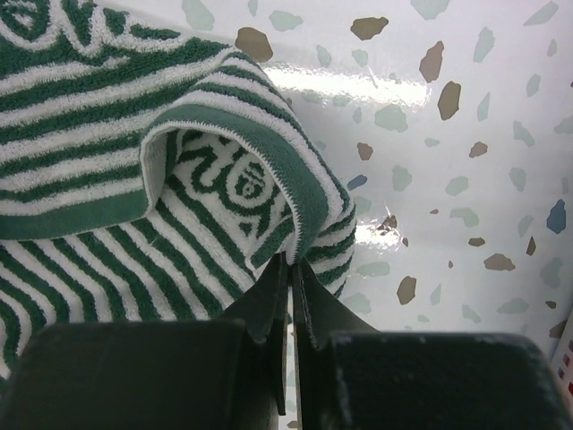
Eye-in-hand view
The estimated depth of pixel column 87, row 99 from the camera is 18.1 cm.
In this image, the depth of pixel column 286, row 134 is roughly 14.1 cm.
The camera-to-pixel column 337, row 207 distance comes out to 15.1 cm.
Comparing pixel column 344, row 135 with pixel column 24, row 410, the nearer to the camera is pixel column 24, row 410.
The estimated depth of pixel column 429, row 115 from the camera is 19.8 cm.
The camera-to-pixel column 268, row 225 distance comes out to 20.6 cm.
